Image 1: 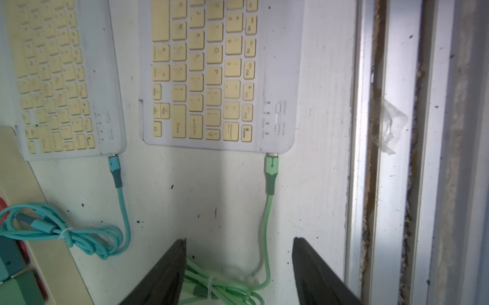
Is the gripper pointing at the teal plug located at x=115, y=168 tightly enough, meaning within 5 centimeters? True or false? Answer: false
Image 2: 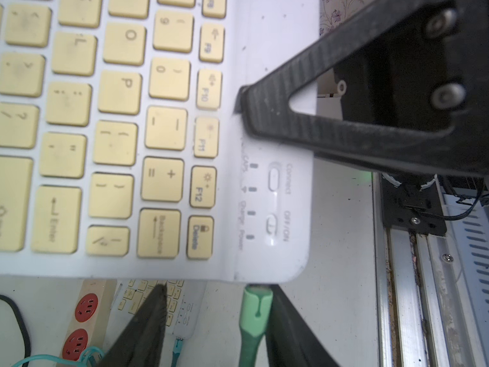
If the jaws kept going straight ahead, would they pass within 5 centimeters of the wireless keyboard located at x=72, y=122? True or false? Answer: false
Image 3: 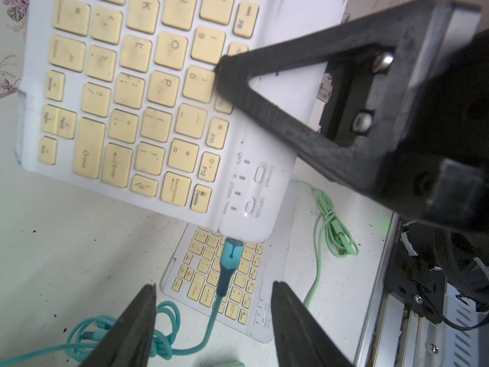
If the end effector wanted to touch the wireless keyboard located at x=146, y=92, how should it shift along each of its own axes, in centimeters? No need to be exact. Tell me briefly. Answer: 4 centimeters to the left, 7 centimeters up and 5 centimeters forward to get there.
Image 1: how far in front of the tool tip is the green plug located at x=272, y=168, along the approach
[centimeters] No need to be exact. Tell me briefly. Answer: 6 centimeters in the pointing direction.
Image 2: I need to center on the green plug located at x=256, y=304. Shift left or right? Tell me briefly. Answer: Right, no doubt.
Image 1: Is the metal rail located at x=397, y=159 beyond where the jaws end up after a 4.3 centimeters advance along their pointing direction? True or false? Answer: true
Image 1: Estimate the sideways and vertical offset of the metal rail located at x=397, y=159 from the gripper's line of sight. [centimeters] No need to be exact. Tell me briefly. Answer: 12 centimeters to the right and 2 centimeters up.
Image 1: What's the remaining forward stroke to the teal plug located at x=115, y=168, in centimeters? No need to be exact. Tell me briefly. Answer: 9 centimeters ahead.
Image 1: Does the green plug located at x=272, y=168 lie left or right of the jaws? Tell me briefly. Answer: The green plug located at x=272, y=168? right.
